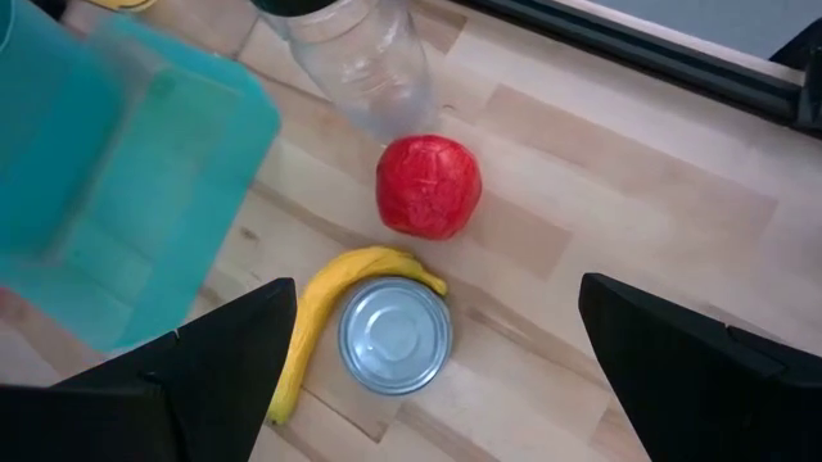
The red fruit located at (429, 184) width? around 7.3 cm
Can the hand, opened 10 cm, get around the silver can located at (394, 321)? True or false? true
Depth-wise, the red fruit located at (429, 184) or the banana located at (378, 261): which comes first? the red fruit
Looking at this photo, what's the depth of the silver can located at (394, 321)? around 31.4 cm
